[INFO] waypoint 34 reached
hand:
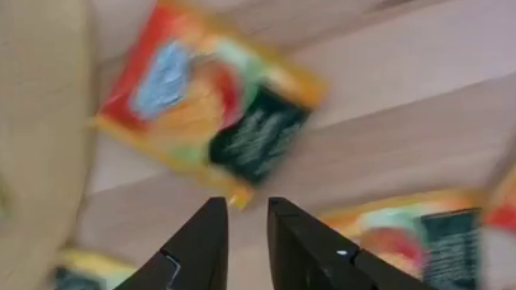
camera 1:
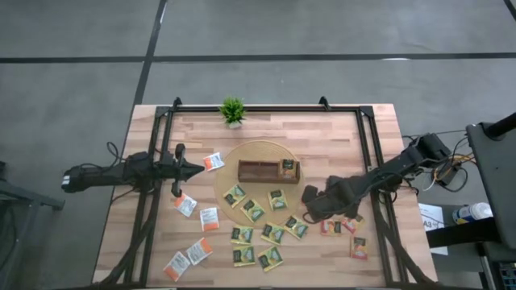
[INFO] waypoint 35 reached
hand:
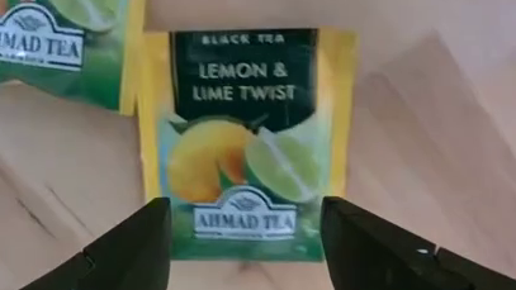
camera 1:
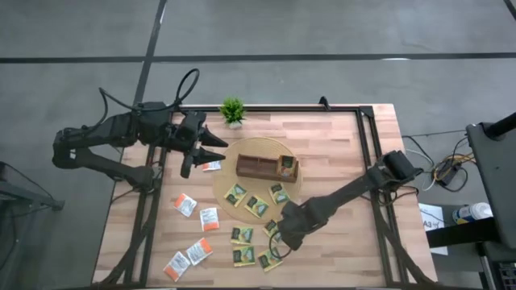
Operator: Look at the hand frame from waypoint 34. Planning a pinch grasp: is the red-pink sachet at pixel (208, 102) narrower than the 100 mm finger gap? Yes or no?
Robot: Yes.
